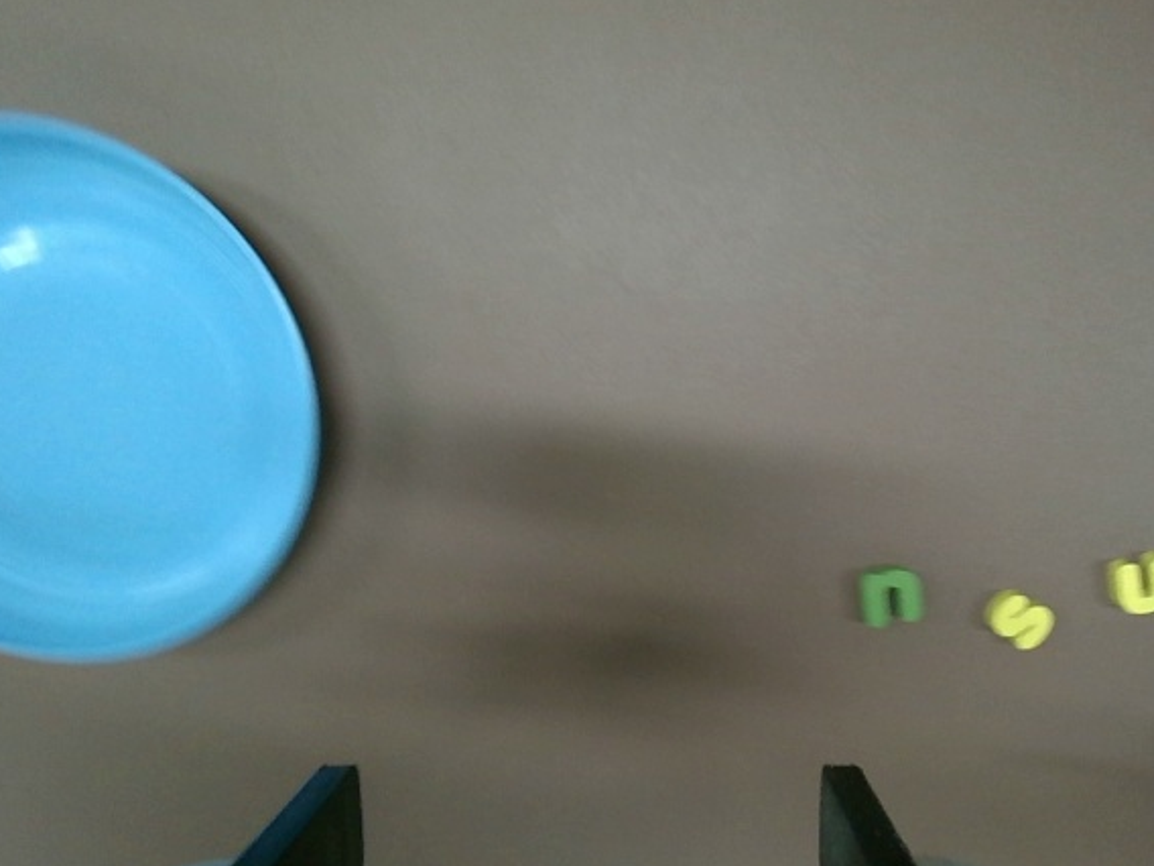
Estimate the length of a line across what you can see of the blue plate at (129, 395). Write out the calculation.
True span ~ 18.4 cm
Edges: (153, 161), (153, 651)
Apparent span = 651 - 161 = 490 px
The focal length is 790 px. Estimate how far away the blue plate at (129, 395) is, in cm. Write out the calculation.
Distance = focal length * true span / apparent span = 790 * 18.4 / 490 = 29.7 cm
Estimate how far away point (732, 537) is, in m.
0.331
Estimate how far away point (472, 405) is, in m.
0.318
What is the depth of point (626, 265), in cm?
30.9
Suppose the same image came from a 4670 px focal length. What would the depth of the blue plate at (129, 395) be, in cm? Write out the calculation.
Distance = focal length * true span / apparent span = 4670 * 18.4 / 490 = 175.4 cm
